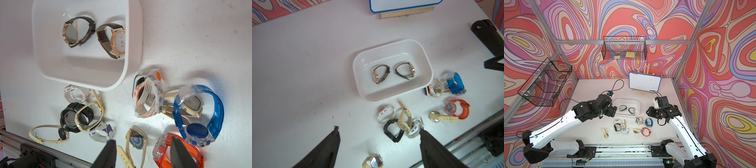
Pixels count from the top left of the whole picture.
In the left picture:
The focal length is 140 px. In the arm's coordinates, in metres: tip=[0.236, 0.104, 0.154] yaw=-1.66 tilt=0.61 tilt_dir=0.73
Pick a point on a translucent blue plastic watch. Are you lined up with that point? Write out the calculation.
Translucent blue plastic watch: pixel (217, 108)
Spot straight below the gripper: (183, 102)
Gap right in the picture ≈ 0.040 m
Gap up in the picture ≈ -0.011 m
Picture right, in the arm's axes = (cos(yaw), sin(yaw)) = (cos(-1.66), sin(-1.66)) = (-0.089, -0.996)
Picture up, in the arm's axes = (-sin(yaw), cos(yaw)) = (0.996, -0.089)
Move = gap right * picture right + gap up * picture up = 0.040 * (-0.089, -0.996) + (-0.011) * (0.996, -0.089) = (-0.015, -0.039) m
Target = tip + move = (0.236, 0.104) + (-0.015, -0.039) = (0.221, 0.065) m
Distance to move = sqrt((-0.015)^2 + (-0.039)^2) = 0.042 m
Lined up (within 0.02 m)? 0.042 >= 0.02, so no
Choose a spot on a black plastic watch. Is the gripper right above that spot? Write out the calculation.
Black plastic watch: pixel (68, 121)
Spot straight below the gripper: (183, 102)
Gap right in the picture ≈ -0.267 m
Gap up in the picture ≈ -0.087 m
Picture right, in the arm's axes = (cos(yaw), sin(yaw)) = (cos(-1.66), sin(-1.66)) = (-0.089, -0.996)
Picture up, in the arm's axes = (-sin(yaw), cos(yaw)) = (0.996, -0.089)
Move = gap right * picture right + gap up * picture up = -0.267 * (-0.089, -0.996) + (-0.087) * (0.996, -0.089) = (-0.063, 0.274) m
Target = tip + move = (0.236, 0.104) + (-0.063, 0.274) = (0.173, 0.378) m
Distance to move = sqrt((-0.063)^2 + 0.274^2) = 0.281 m
Lined up (within 0.02 m)? 0.281 >= 0.02, so no
